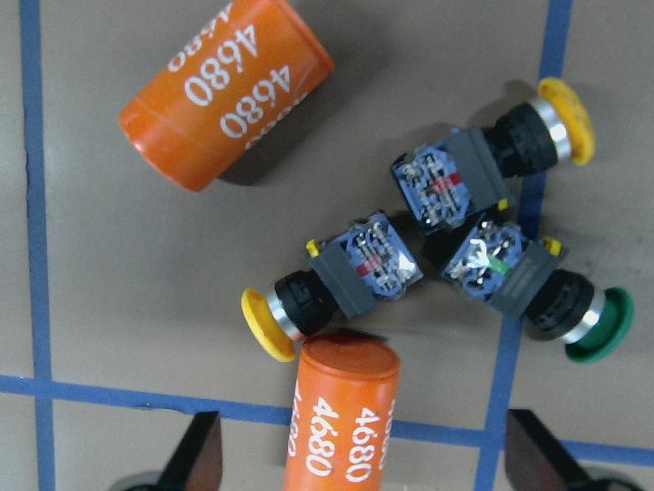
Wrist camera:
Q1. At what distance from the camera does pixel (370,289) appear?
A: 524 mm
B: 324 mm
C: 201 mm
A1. C

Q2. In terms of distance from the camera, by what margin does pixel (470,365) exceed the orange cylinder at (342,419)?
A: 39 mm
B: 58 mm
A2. A

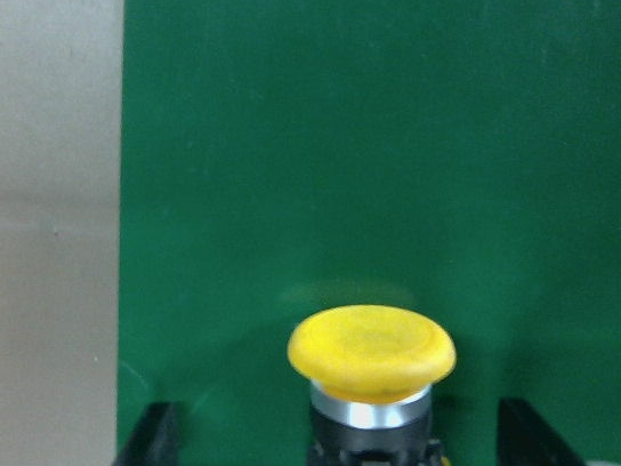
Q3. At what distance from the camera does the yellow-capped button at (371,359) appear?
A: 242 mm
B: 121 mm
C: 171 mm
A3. B

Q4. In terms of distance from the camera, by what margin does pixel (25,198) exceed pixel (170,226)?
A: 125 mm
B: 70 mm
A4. B

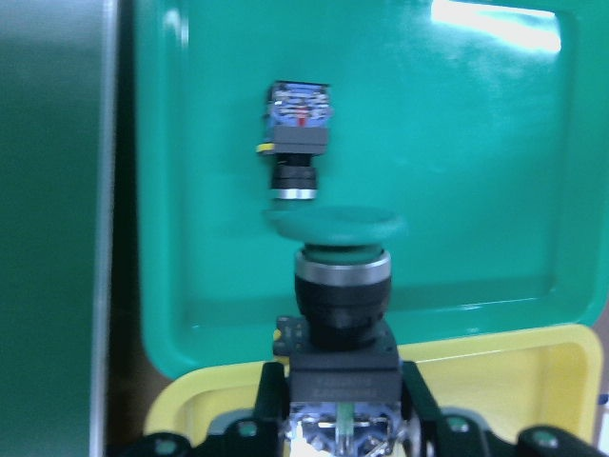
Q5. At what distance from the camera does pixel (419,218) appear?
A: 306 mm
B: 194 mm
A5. A

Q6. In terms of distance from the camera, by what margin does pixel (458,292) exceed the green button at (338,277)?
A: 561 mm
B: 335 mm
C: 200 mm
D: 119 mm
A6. C

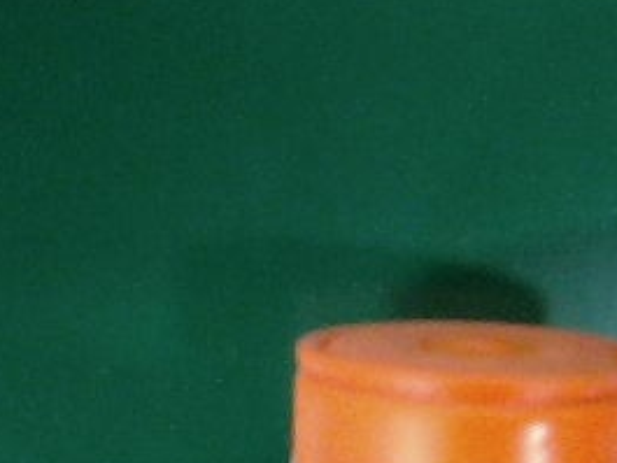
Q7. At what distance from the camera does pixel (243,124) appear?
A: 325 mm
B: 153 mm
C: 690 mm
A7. B

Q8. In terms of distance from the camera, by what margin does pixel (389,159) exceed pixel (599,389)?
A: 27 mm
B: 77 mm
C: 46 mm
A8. A

